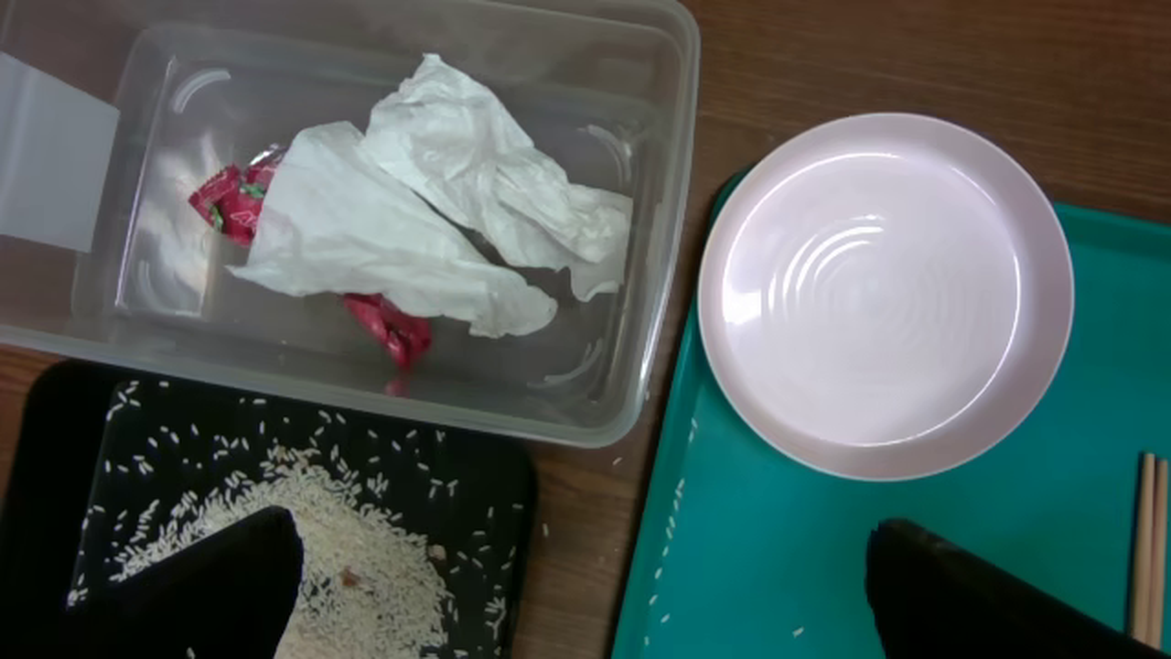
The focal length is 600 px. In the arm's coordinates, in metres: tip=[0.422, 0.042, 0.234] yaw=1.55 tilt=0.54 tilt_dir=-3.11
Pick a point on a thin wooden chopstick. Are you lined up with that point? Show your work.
Thin wooden chopstick: pixel (1140, 570)
Spot straight below the gripper: (594, 449)
Offset right in the image ≈ 0.287 m
Offset up in the image ≈ -0.068 m
Image right, in the arm's axes = (cos(yaw), sin(yaw)) = (cos(1.55), sin(1.55)) = (0.021, 1.000)
Image up, in the arm's axes = (-sin(yaw), cos(yaw)) = (-1.000, 0.021)
Move = offset right × image right + offset up × image up = 0.287 × (0.021, 1.000) + (-0.068) × (-1.000, 0.021) = (0.074, 0.286) m
Goal = tip + move = (0.422, 0.042) + (0.074, 0.286) = (0.496, 0.328) m
Length of the move = √(0.074² + 0.286²) = 0.295 m
Lined up (within 0.02 m)? 0.295 ≥ 0.02, so no
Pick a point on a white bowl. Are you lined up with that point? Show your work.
White bowl: pixel (888, 271)
Spot straight below the gripper: (594, 449)
Offset right in the image ≈ 0.157 m
Offset up in the image ≈ 0.088 m
Image right, in the arm's axes = (cos(yaw), sin(yaw)) = (cos(1.55), sin(1.55)) = (0.021, 1.000)
Image up, in the arm's axes = (-sin(yaw), cos(yaw)) = (-1.000, 0.021)
Move = offset right × image right + offset up × image up = 0.157 × (0.021, 1.000) + 0.088 × (-1.000, 0.021) = (-0.085, 0.159) m
Goal = tip + move = (0.422, 0.042) + (-0.085, 0.159) = (0.337, 0.201) m
Length of the move = √((-0.085)² + 0.159²) = 0.180 m
Lined up (within 0.02 m)? 0.180 ≥ 0.02, so no
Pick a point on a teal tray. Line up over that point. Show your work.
Teal tray: pixel (758, 594)
Spot straight below the gripper: (594, 449)
Offset right in the image ≈ 0.089 m
Offset up in the image ≈ -0.086 m
Image right, in the arm's axes = (cos(yaw), sin(yaw)) = (cos(1.55), sin(1.55)) = (0.021, 1.000)
Image up, in the arm's axes = (-sin(yaw), cos(yaw)) = (-1.000, 0.021)
Move = offset right × image right + offset up × image up = 0.089 × (0.021, 1.000) + (-0.086) × (-1.000, 0.021) = (0.088, 0.087) m
Goal = tip + move = (0.422, 0.042) + (0.088, 0.087) = (0.510, 0.129) m
Length of the move = √(0.088² + 0.087²) = 0.124 m
Lined up already (within 0.02 m)? 0.124 ≥ 0.02, so no
